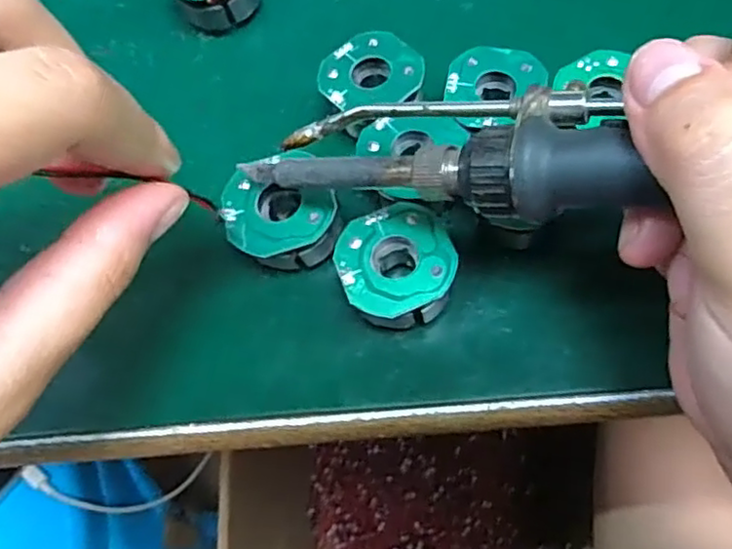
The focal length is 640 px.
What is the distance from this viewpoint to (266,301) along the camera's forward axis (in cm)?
19.9

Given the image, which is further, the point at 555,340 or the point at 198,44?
the point at 198,44

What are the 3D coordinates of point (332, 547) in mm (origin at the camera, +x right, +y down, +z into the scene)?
(-35, 341, 877)

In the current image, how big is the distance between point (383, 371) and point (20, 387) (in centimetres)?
8.8

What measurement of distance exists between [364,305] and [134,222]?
59mm

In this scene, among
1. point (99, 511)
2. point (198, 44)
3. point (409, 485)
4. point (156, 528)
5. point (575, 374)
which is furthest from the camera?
point (409, 485)

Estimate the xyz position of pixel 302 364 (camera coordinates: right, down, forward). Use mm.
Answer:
(-17, 24, 190)

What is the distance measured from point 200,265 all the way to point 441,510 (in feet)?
2.211

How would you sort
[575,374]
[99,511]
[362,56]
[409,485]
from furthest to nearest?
[409,485] → [99,511] → [362,56] → [575,374]

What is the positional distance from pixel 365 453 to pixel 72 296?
0.764 m

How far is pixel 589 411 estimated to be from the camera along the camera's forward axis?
172 mm

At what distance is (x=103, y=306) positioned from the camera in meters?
0.132

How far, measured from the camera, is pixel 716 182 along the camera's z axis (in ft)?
0.312

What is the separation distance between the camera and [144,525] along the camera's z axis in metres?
0.587

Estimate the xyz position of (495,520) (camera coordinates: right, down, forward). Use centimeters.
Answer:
(16.5, 30.0, 82.1)

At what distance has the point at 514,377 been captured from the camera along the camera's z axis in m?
0.175

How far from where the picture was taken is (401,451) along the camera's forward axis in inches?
32.25

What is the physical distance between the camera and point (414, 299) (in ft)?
0.549

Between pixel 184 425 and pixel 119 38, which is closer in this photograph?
pixel 184 425

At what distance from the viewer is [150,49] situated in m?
0.242

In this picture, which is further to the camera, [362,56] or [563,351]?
[362,56]

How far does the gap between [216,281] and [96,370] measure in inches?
1.54
